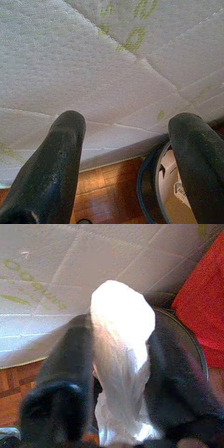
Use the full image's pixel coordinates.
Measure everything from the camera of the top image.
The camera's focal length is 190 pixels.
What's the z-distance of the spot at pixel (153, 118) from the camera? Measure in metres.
0.31 metres
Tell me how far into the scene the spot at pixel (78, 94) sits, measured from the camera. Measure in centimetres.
17 centimetres
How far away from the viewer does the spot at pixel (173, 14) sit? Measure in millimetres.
122 millimetres
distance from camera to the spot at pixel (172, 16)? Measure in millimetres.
123 millimetres
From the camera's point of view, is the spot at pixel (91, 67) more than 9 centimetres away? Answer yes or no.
Yes
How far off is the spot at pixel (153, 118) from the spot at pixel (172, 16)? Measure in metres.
0.21 metres
